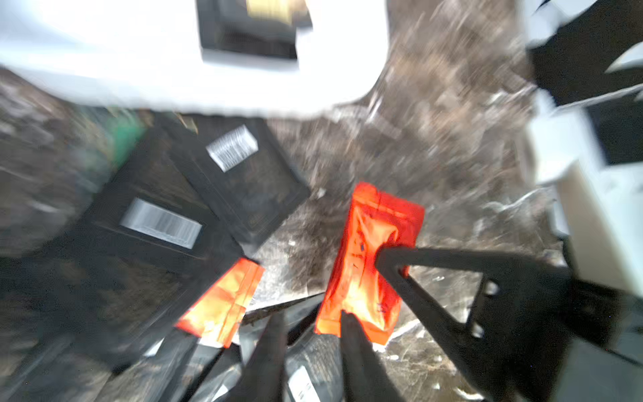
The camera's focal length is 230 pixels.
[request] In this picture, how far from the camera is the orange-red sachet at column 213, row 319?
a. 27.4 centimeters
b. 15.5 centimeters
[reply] b.
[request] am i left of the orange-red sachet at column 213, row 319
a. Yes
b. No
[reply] b.
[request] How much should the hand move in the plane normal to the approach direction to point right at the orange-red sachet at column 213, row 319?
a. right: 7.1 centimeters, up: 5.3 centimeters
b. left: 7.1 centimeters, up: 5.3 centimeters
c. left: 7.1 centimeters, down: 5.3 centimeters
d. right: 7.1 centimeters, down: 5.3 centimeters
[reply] c.
